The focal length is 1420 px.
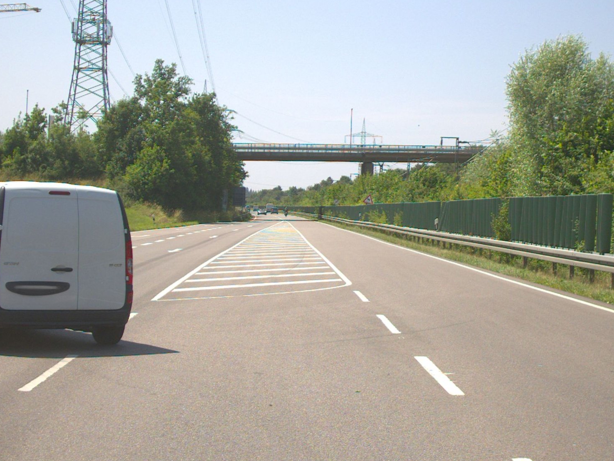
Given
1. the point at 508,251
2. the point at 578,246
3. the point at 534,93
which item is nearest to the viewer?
the point at 578,246

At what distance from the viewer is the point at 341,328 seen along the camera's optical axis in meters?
18.3

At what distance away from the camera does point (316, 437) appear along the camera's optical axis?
376 inches

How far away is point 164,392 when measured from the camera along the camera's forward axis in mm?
11692

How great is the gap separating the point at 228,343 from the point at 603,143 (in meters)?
31.0

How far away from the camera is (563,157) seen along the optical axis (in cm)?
4597

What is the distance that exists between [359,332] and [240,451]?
8891 mm

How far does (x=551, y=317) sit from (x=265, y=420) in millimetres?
10840

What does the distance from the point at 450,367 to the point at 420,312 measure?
23.7 ft

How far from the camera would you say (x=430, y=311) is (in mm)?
21412

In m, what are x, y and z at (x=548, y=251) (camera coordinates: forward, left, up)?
(34.53, -5.86, -0.49)

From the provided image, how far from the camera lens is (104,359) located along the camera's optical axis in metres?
14.3

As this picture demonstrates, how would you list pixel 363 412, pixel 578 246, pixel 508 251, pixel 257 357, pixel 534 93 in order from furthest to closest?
pixel 534 93 → pixel 508 251 → pixel 578 246 → pixel 257 357 → pixel 363 412

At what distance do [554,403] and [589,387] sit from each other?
1090 mm

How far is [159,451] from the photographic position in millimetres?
8901

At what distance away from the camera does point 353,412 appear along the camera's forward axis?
424 inches

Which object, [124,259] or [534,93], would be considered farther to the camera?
[534,93]

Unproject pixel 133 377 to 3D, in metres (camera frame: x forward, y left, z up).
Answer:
(12.65, 1.54, -1.29)

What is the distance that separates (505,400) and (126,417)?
10.1 feet

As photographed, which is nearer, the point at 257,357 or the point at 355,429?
the point at 355,429

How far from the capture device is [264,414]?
10.6m

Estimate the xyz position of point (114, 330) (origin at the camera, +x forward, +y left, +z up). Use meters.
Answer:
(15.04, 2.02, -1.04)

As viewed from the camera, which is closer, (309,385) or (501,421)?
(501,421)
